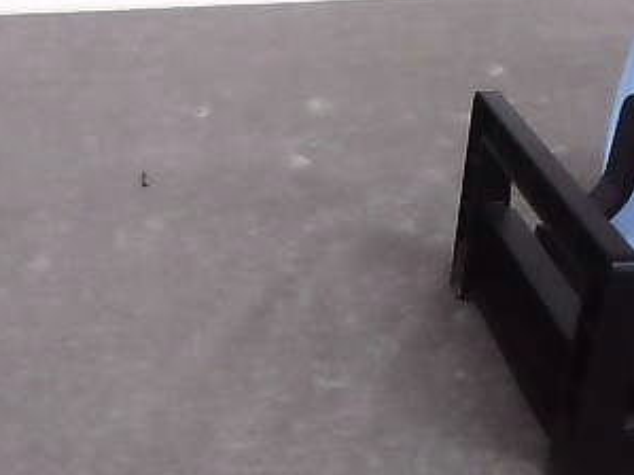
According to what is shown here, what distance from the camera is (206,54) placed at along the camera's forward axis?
0.618m

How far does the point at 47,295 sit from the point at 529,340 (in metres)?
0.185

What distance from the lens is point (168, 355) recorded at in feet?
1.122

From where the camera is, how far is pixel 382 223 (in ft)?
1.399

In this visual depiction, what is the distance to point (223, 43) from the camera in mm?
634

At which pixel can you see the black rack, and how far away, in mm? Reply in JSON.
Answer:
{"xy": [611, 329], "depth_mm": 260}

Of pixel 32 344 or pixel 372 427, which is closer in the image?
pixel 372 427

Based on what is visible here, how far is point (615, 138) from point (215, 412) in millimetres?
172

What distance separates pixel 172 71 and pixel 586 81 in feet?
0.788

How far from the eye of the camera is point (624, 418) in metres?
0.274

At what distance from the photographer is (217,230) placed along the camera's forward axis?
16.60 inches

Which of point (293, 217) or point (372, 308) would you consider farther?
point (293, 217)

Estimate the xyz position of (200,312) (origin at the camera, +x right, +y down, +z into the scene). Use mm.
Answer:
(-45, 29, 366)

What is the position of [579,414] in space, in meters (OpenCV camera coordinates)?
(0.072, 0.049, 0.272)

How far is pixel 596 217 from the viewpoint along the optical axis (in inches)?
10.60

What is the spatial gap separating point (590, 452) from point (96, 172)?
28.4cm

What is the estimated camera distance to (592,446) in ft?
0.907

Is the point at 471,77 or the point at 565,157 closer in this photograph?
the point at 565,157
